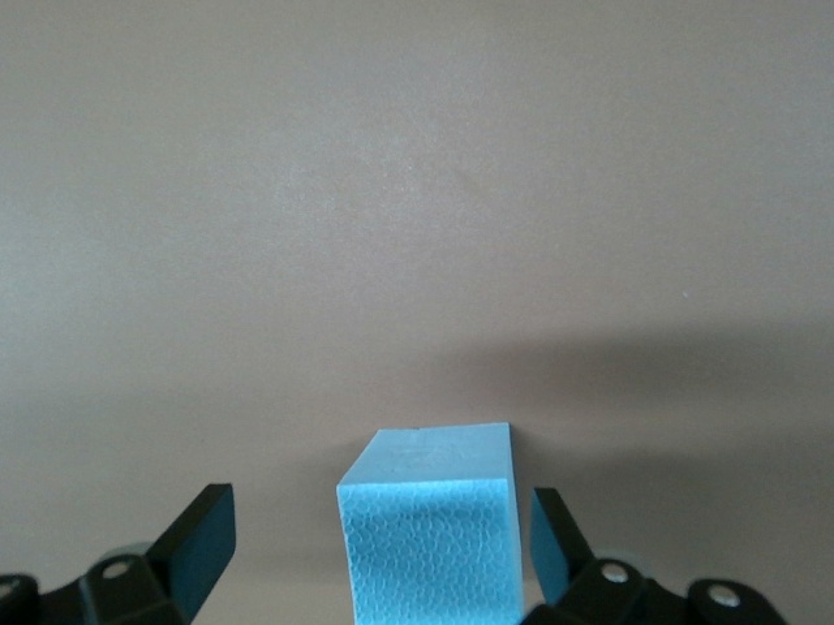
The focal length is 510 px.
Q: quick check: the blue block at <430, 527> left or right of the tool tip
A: right
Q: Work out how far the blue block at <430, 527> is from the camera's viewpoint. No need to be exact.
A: 6 inches
